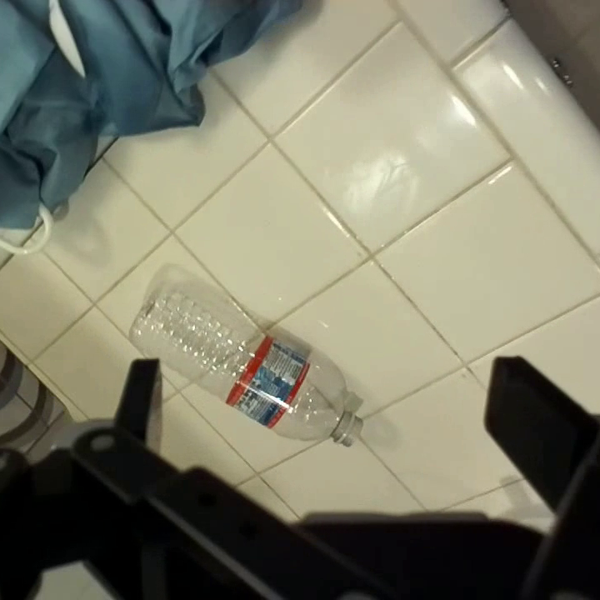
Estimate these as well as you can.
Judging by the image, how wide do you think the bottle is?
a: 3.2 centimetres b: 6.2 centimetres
b
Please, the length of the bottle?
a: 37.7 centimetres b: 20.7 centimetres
b
